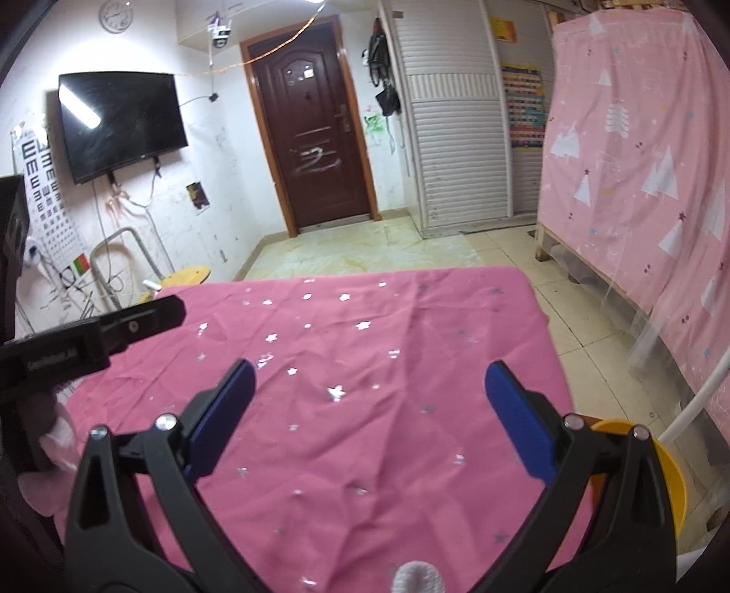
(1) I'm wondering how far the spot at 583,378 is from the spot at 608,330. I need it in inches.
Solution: 13.9 in
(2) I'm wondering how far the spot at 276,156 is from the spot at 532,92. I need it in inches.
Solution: 88.7 in
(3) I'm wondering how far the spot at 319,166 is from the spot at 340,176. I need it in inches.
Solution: 8.3 in
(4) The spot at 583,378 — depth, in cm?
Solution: 84.7 cm
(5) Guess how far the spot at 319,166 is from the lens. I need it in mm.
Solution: 2371 mm
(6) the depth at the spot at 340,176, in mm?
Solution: 2430 mm
